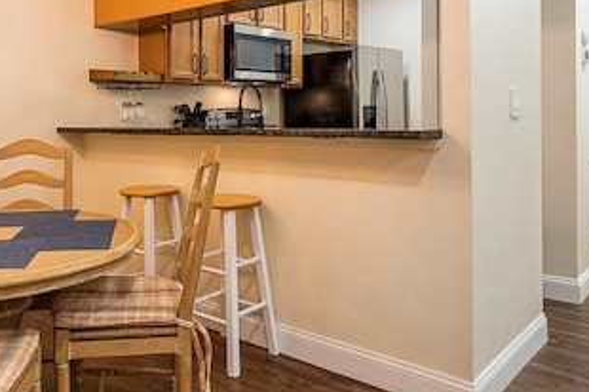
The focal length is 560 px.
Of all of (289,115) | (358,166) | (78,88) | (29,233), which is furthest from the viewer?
(289,115)

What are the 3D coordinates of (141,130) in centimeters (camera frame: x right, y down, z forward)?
(-89, -38, 313)

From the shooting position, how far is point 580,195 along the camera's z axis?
389 centimetres

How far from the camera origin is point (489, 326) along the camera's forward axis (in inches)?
101

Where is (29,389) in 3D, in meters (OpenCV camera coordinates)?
(-0.77, 0.56, 1.58)

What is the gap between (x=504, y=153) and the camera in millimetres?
2617

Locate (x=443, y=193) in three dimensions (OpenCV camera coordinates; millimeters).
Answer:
(557, -28, 2386)

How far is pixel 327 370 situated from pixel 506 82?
1.49 m

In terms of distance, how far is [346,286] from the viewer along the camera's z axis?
2.69 meters

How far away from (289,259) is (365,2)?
3.70 meters

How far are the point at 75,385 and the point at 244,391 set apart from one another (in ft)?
2.32

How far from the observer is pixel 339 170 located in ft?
8.57

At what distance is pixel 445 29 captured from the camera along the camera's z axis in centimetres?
230

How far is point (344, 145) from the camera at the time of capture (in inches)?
102

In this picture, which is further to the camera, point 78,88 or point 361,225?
point 78,88

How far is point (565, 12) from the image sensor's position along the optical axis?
3.68 m

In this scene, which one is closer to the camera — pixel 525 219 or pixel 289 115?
pixel 525 219

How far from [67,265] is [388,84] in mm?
4515

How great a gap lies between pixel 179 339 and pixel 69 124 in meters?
2.22

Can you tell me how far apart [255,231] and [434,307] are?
83 cm

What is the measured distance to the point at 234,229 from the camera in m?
2.64

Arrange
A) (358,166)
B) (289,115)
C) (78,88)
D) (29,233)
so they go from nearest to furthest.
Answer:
(29,233), (358,166), (78,88), (289,115)

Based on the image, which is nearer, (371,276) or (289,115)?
(371,276)
